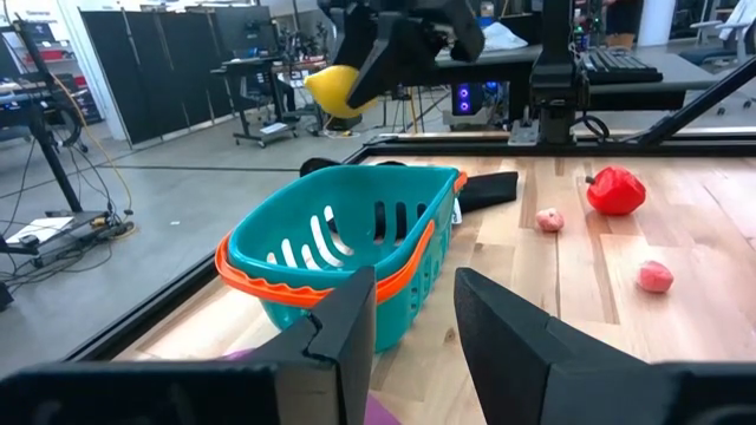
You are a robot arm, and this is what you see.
In the photo, the red pepper near (616, 189) is found to the right of the gripper.
The along-axis distance from the fingertips to the red pepper near (616, 189) works out to 341 mm.
